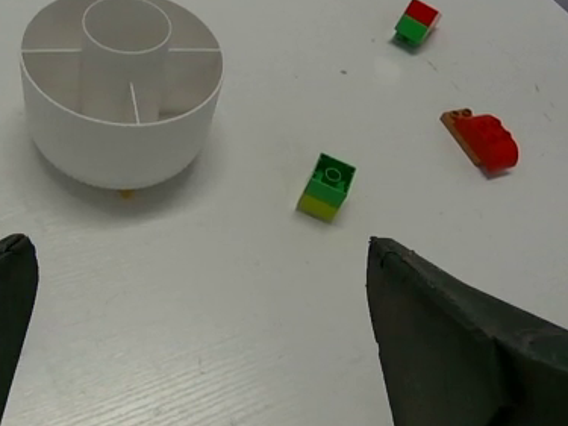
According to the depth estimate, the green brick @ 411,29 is 64.6 cm from the camera.
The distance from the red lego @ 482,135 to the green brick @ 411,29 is 15.3 cm.
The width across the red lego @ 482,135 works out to 4.0 cm.
